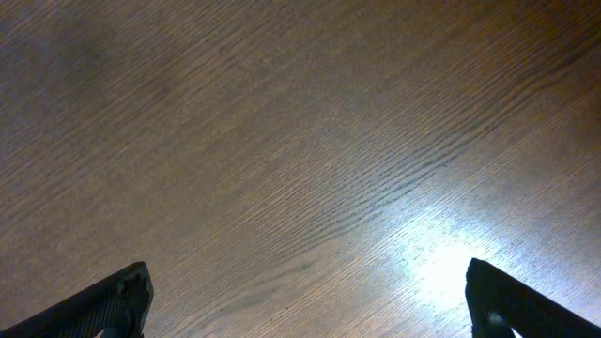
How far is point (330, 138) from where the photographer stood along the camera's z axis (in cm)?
25.2

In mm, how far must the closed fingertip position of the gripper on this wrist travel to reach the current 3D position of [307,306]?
195

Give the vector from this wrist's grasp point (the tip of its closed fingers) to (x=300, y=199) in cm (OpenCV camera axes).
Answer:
(0.2, -0.8, 16.1)

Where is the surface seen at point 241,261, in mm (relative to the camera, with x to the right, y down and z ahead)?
(-47, 79, 258)

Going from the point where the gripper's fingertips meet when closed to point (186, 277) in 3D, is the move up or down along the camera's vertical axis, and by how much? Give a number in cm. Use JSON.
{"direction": "down", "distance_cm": 5.7}

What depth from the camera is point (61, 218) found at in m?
0.239

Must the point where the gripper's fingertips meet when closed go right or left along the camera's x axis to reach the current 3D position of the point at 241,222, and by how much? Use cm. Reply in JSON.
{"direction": "left", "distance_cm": 4.6}

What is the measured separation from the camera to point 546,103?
267mm

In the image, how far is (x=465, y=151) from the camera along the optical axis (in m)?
0.265

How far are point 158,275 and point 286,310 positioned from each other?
11.4 cm

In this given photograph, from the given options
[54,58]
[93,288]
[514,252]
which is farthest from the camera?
[514,252]

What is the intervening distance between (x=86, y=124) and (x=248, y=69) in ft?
0.430

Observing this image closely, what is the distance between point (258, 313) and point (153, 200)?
132mm

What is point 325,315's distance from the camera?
0.272 meters

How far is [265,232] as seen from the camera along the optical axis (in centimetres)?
25.7

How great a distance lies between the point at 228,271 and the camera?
0.258 metres

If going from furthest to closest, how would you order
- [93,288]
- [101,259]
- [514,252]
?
[514,252] → [101,259] → [93,288]

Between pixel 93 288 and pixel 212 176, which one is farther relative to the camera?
pixel 212 176

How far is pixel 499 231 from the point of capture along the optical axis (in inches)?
10.94

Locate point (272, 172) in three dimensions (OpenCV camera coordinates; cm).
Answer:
(-2.1, 0.4, 25.1)

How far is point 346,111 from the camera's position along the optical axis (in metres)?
0.251

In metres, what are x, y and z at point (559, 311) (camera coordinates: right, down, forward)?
(0.056, 0.031, 0.064)

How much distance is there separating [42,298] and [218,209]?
15.9 centimetres

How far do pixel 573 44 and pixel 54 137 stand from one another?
434 millimetres

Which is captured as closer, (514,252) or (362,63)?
(362,63)

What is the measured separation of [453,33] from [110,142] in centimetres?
29.1

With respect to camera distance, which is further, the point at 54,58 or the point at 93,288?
the point at 54,58
